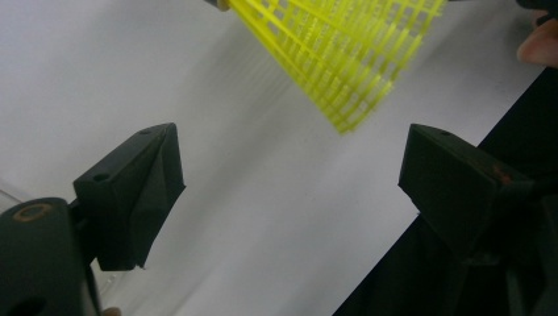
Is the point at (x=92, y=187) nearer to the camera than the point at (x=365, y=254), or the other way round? It's the point at (x=92, y=187).
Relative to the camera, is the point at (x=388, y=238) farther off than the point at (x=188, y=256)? yes
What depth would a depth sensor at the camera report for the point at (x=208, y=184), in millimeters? Its depth is about 163 millimeters.
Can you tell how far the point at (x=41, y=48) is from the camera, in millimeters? It's roughly 133 millimeters from the lens.
